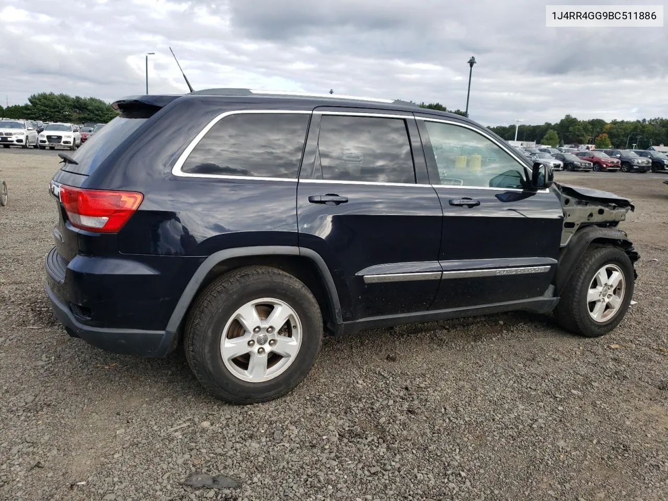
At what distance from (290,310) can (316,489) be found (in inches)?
40.3

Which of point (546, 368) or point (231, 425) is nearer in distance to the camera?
point (231, 425)

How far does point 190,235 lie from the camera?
280cm

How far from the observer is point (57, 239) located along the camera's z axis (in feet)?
10.5

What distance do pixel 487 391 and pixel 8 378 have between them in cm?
314

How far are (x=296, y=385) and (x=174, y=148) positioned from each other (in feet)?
5.30

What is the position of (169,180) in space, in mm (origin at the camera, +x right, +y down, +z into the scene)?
(-900, -384, 2812)

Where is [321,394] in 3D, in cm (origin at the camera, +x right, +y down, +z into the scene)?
(-8, 93, 333)

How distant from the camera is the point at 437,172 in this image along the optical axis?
3.62 m

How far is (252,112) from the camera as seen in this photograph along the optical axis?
310 cm

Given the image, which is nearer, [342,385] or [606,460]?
[606,460]

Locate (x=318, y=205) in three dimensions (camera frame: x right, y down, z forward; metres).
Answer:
(-0.10, -0.27, 3.12)

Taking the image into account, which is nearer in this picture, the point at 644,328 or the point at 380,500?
the point at 380,500

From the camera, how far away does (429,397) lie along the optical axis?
332 centimetres

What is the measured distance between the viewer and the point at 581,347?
4.24 m

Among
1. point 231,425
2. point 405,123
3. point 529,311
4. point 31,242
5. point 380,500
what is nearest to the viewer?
point 380,500

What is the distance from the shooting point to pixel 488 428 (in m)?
3.01

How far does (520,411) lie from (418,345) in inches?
41.6

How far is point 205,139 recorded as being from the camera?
296cm

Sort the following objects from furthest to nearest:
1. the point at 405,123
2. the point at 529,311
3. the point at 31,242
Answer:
the point at 31,242 → the point at 529,311 → the point at 405,123

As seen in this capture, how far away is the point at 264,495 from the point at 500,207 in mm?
2533

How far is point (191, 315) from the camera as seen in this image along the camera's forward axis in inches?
116

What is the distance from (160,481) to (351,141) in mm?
2245
